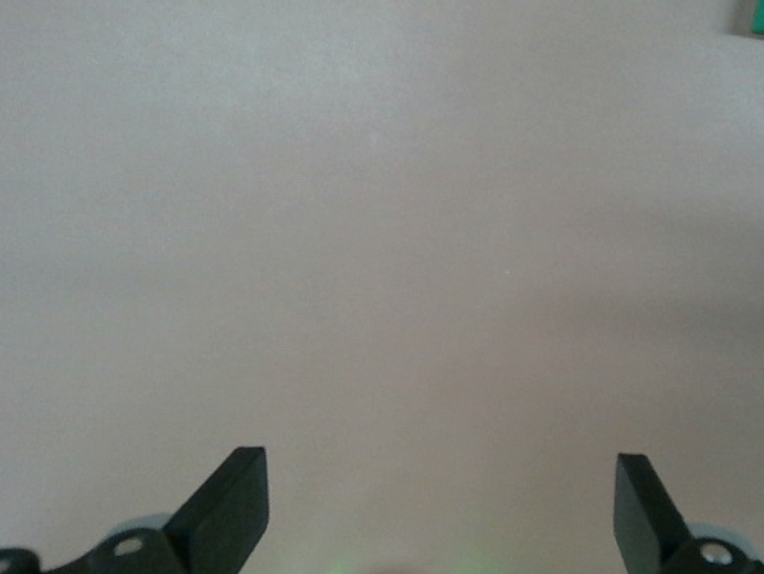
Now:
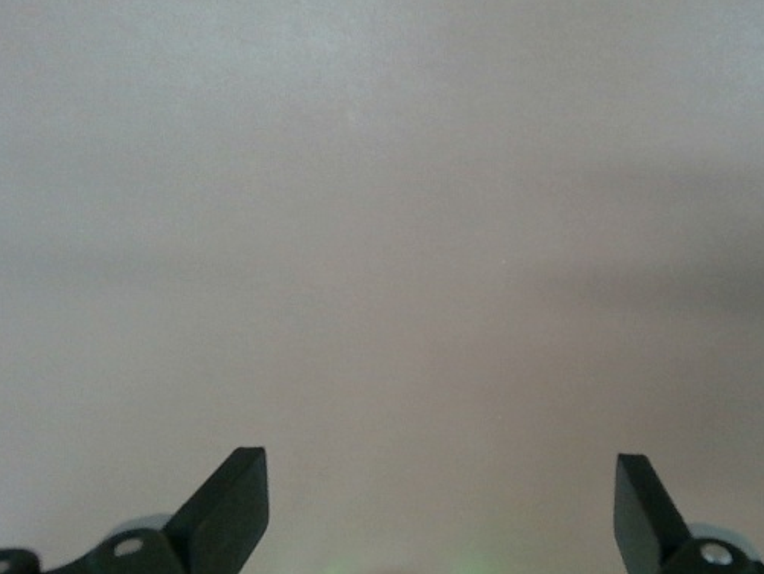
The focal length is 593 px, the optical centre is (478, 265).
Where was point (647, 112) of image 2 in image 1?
[638, 140]
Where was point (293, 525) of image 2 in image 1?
[302, 520]
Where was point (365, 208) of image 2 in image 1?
[382, 220]
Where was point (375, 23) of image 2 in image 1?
[398, 56]
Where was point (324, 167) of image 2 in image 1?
[346, 182]
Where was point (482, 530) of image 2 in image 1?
[481, 527]
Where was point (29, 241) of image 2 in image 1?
[70, 245]
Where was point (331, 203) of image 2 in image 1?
[352, 216]
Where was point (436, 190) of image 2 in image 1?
[448, 205]
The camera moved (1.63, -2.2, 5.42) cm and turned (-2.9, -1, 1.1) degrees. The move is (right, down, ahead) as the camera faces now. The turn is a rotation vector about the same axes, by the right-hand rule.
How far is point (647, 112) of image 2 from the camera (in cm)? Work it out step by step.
Same point in image 1: (638, 140)
Lens distortion: small
Without the rotation = (638, 140) rotated by (2.9, 1, -1.1) degrees = (648, 104)
Disparity in y = 104 − 112 = -8 px, too small to triangulate
Depth ≈ 52.2 cm
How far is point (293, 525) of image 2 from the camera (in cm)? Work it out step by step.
Same point in image 1: (302, 520)
Lens distortion: small
Without the rotation = (302, 520) rotated by (2.9, 1, -1.1) degrees = (321, 487)
Disparity in y = 487 − 525 = -38 px
Pixels from centre = 487 − 265 = 222 px
Depth = (focal length × move down − pixels from centre × move ahead) / disparity = (593 × (-2.2) − 222 × 5.42) / (-38) = (-1304.6 − 1203.24) / (-38) = -2507.84 / (-38) = 66.0 cm
